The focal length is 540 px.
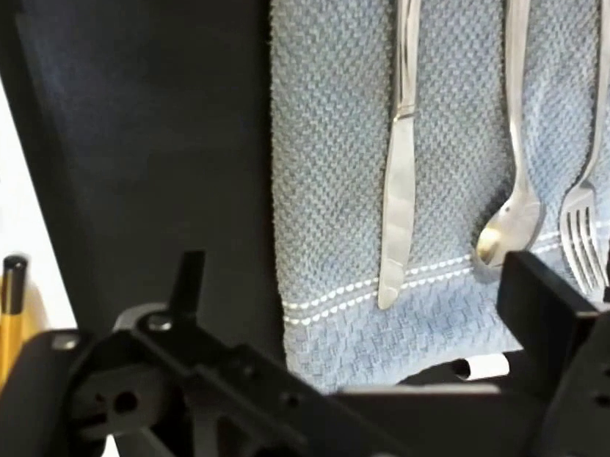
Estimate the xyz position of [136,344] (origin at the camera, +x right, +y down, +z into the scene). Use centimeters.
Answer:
(-3.5, 2.4, 10.9)

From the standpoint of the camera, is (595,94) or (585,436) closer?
(585,436)

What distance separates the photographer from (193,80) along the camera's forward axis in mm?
214

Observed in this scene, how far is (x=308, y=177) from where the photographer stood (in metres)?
0.240

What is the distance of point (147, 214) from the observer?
0.754 feet

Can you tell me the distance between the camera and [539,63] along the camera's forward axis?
10.31 inches

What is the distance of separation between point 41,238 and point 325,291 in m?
0.141

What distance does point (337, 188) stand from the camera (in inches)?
9.86

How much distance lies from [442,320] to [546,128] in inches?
4.50

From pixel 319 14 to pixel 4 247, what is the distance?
0.488 feet

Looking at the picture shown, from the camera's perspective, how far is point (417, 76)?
0.241 meters

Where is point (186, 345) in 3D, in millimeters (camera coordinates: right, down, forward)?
(-24, 24, 107)

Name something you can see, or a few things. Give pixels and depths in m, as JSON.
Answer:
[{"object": "fork", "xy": [583, 232], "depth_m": 0.325}]

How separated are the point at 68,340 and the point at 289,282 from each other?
0.163 m

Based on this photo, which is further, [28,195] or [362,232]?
[362,232]

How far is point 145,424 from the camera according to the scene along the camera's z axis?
0.114 metres

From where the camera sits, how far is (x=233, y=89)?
0.222 meters

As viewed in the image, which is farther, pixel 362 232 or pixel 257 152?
pixel 362 232
